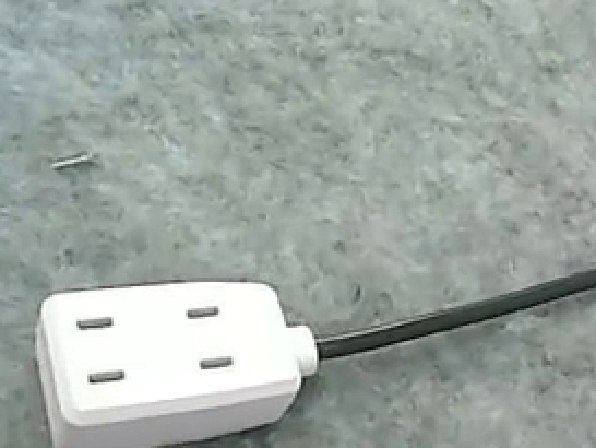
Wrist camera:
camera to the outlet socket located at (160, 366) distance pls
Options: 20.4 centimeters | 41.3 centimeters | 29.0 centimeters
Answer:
20.4 centimeters
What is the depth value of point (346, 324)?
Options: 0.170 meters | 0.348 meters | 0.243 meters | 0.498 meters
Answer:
0.243 meters
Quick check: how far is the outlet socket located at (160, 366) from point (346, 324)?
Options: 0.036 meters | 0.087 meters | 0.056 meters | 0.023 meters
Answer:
0.056 meters
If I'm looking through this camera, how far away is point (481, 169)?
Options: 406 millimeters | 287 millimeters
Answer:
287 millimeters
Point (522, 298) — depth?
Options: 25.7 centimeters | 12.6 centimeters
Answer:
25.7 centimeters
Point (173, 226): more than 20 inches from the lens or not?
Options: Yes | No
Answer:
No
